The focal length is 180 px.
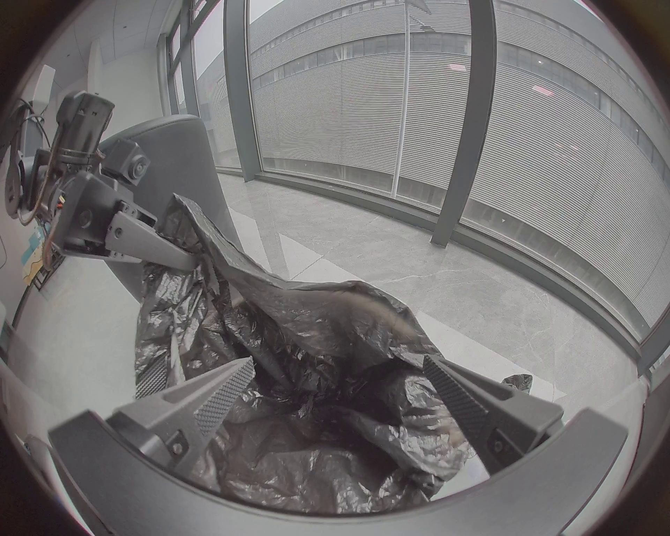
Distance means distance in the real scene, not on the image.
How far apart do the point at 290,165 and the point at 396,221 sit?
80.1 centimetres

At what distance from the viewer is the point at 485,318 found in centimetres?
37.8

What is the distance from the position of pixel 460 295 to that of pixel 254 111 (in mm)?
1595

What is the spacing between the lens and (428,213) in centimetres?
68.3

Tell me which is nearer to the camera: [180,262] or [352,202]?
[180,262]

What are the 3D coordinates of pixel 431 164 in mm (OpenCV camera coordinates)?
(367, -401, 585)

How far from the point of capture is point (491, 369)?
0.299 meters

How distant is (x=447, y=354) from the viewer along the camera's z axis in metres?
0.336

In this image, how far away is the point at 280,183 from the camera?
1.101 m

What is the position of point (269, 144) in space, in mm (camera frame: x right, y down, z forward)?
(-470, -869, 1068)

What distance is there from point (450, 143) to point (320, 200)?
24.88 inches

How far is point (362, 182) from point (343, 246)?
1.408 feet

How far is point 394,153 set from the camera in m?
0.651

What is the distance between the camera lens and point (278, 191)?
1.024m

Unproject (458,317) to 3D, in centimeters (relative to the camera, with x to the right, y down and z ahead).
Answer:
(30.2, 11.9, 39.0)

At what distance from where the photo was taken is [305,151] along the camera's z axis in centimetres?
92.9

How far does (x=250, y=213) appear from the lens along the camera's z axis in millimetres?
827

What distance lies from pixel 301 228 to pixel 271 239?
0.125 m

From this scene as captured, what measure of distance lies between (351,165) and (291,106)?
1.705 feet

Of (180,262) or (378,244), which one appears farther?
(378,244)

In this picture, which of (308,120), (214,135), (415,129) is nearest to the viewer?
(415,129)

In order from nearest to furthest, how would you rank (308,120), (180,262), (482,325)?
(180,262) → (482,325) → (308,120)

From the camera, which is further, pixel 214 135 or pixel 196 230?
pixel 214 135
